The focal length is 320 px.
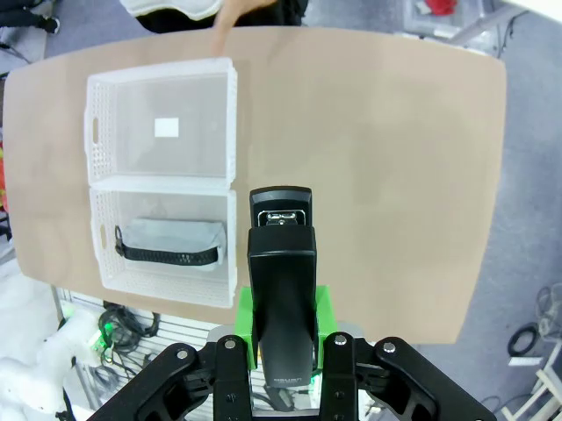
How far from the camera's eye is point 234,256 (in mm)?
529

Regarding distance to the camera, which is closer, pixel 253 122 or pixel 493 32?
pixel 253 122

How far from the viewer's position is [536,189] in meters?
1.30

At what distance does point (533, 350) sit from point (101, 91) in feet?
8.27

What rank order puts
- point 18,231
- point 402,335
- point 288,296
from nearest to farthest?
point 288,296 → point 402,335 → point 18,231

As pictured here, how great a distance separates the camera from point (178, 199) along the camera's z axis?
59.1 centimetres

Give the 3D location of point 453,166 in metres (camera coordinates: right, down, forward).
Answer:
(0.305, -0.089, 0.512)

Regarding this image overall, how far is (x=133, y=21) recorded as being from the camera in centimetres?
130.6

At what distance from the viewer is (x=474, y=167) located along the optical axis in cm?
50.7

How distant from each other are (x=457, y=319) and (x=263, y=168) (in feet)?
1.67

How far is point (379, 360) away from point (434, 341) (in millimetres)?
629

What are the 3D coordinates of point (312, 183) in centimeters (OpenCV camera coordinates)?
(5.1, -5.6, 55.5)

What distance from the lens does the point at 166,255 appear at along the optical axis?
20.41 inches

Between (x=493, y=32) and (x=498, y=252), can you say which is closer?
(x=493, y=32)

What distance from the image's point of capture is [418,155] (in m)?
0.52

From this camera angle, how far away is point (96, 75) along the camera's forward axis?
469 mm

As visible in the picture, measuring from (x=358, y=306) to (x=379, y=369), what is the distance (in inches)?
21.07

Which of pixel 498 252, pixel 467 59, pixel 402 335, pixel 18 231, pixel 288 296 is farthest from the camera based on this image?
pixel 498 252

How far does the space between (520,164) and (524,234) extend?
381 mm

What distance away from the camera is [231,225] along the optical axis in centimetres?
52.0

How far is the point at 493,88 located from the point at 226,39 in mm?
494

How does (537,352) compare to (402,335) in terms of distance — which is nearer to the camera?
(402,335)

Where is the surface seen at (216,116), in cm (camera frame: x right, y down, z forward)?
(-11.9, -17.8, 54.2)
